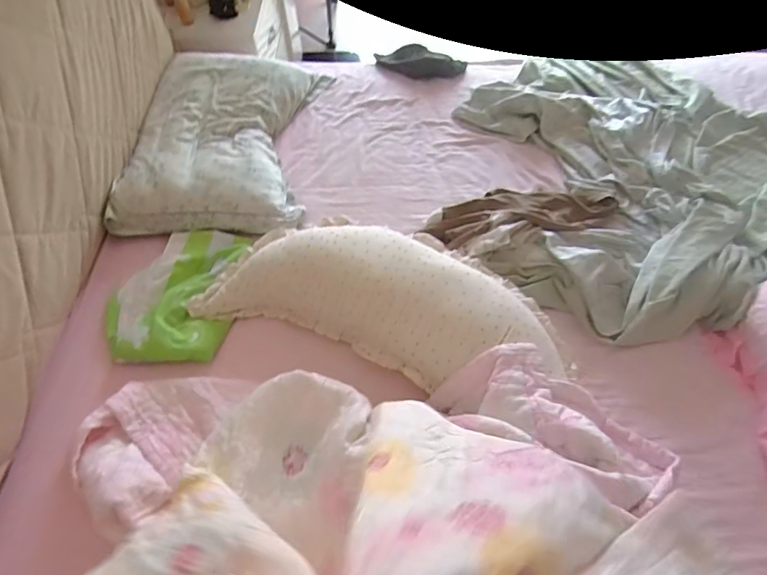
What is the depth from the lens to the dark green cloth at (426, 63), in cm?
159.6
